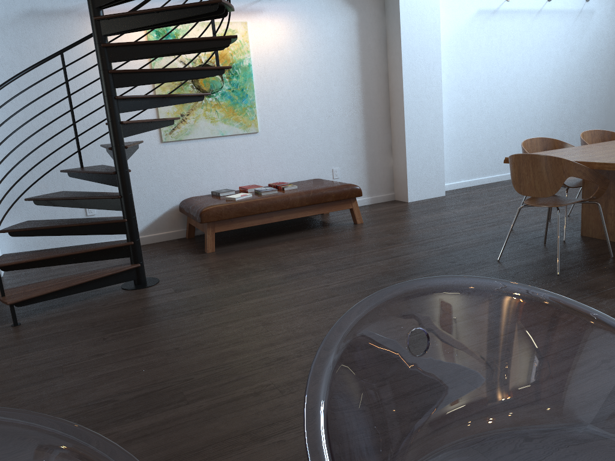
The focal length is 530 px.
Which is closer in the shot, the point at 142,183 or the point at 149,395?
the point at 149,395

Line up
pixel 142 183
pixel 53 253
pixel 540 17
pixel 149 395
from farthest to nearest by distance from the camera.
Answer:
pixel 540 17 > pixel 142 183 > pixel 53 253 > pixel 149 395

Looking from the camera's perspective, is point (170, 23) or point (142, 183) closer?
point (170, 23)

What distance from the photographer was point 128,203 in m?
4.15

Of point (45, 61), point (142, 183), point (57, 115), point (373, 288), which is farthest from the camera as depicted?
point (142, 183)

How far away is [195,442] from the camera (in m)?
2.14

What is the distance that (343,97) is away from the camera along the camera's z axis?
257 inches

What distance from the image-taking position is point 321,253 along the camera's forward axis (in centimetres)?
477

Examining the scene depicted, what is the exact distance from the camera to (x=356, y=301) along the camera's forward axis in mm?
3530

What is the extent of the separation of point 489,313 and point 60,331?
3.32 m

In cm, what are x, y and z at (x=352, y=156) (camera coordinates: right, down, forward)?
(56, -93, 670)

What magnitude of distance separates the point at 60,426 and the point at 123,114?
5.38 m

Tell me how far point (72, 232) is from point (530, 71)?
21.8ft

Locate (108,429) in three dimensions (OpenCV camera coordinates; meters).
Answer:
(-0.86, 0.86, 2.29)

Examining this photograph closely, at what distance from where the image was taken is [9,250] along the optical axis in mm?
5201

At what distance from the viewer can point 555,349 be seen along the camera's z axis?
75cm

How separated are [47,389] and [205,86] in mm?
3874

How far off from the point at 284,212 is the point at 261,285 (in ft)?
5.13

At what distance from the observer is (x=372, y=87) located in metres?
6.67

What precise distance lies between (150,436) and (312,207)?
362cm

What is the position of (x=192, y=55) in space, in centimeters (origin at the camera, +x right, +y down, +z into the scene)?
(-122, -185, 564)

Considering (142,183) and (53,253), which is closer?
(53,253)

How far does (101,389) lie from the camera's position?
264 cm
